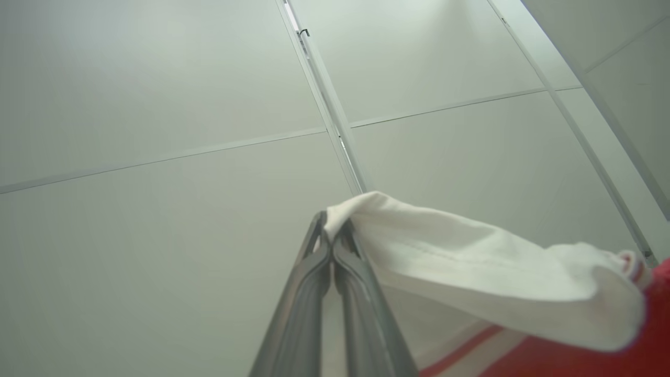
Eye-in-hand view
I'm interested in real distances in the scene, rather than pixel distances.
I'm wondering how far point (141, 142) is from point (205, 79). roughly 230 millimetres
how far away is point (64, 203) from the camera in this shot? roughly 519 millimetres
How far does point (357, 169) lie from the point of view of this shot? roughly 673 millimetres
